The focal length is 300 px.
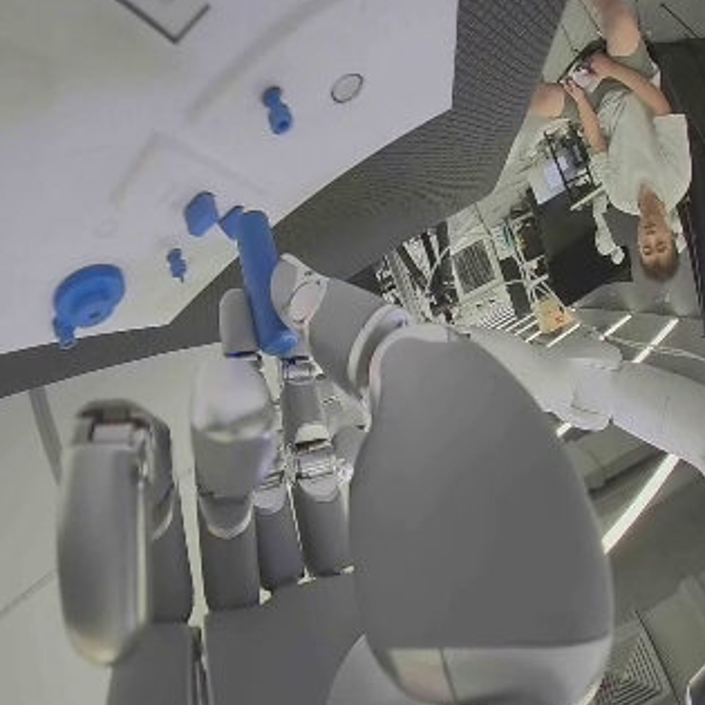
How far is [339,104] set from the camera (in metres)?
0.184

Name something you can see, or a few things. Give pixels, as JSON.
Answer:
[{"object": "board", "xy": [14, 63]}]

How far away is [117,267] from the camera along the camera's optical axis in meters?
0.203

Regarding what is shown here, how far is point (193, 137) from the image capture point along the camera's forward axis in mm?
149

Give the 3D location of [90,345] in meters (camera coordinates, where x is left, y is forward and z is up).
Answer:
(0.313, 0.283, 0.016)

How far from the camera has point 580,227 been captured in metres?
2.287

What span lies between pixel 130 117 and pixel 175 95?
2.4 centimetres

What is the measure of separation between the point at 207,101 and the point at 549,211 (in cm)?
295.6

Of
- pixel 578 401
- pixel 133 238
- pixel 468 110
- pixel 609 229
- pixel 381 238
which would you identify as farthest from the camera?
pixel 609 229

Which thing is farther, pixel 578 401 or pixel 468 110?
pixel 578 401

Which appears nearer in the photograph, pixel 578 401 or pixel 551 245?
pixel 578 401

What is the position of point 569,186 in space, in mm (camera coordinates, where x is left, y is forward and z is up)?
(-1798, 2031, 1168)

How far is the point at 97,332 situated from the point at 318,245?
30.4 cm

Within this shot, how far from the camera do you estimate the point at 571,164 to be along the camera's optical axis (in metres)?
2.037

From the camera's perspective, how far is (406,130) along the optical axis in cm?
25.8

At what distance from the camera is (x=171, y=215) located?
195mm

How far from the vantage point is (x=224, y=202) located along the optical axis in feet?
0.712

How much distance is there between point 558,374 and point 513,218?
3017 millimetres
